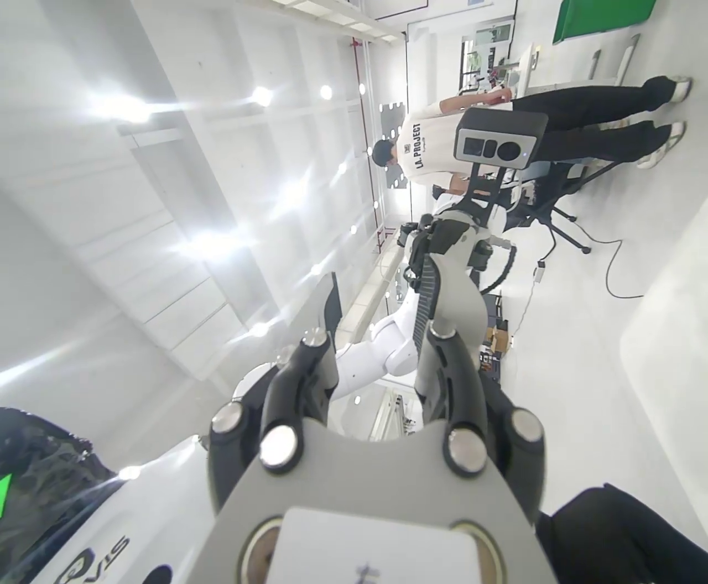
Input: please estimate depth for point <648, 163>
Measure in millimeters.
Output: About 1348 mm
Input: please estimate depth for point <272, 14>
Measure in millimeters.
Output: About 4301 mm
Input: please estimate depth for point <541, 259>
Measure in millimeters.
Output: About 2901 mm
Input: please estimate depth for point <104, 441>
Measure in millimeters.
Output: About 3203 mm
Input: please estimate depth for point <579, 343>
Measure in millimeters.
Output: About 1894 mm
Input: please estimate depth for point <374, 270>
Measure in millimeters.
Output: About 7334 mm
